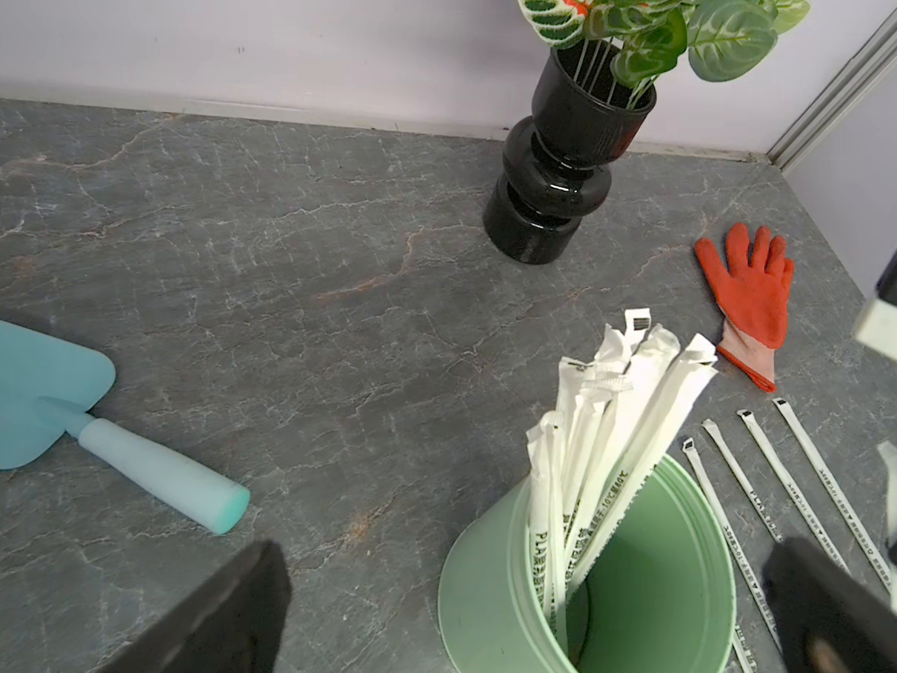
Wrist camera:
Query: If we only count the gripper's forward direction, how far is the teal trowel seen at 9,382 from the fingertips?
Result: It's 17.7 centimetres.
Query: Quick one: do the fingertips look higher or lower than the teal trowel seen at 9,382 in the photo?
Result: In the photo, the fingertips appear lower than the teal trowel seen at 9,382.
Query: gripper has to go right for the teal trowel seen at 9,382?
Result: no
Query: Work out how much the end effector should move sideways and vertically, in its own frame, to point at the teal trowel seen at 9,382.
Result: It's 30.1 centimetres to the left and 9.3 centimetres down.
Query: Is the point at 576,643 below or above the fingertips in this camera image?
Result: The point at 576,643 appears below the fingertips in the camera image.
